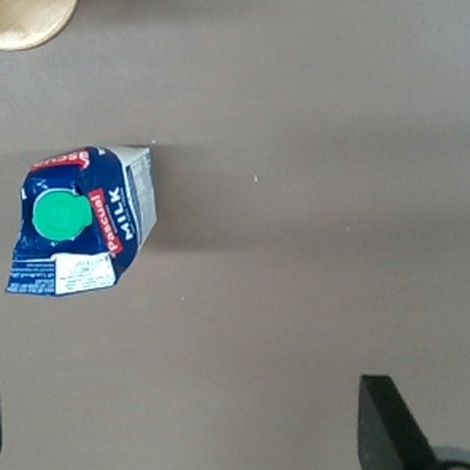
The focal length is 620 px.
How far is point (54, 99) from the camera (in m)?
0.561
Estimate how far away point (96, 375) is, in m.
0.605
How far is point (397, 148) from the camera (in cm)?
56.7
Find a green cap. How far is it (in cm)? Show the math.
Position in the image: (62, 211)
Opposite edges: (32, 215), (91, 215)
Size in pixels = 91 - 32 = 59 px
True size ~ 3.6 cm
Distance from the camera = focal length * true size / size in pixels = 620 * 3.6 / 59 = 37.8 cm
